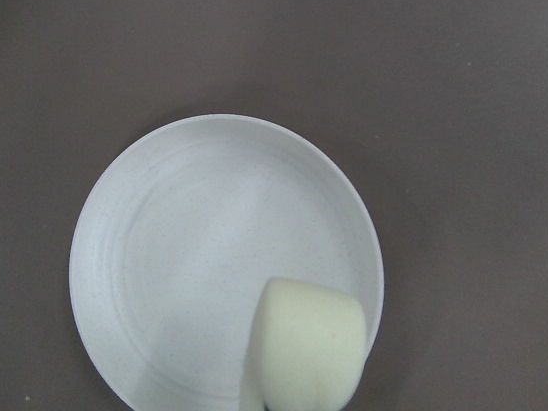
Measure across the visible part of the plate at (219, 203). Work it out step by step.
Actual size ≈ 19.6 cm
Opposite edges: (77, 326), (357, 194)
Apparent size = √((357 - 77)² + (326 - 194)²) = 310 px
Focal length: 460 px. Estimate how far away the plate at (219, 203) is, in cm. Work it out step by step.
Depth = focal length × actual size / apparent size = 460 × 19.6 / 310 = 29.1 cm
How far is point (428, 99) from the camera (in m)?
0.293
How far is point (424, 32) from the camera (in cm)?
29.7
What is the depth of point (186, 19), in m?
0.331
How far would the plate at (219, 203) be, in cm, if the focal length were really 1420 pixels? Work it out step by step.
Depth = focal length × actual size / apparent size = 1420 × 19.6 / 310 = 89.8 cm
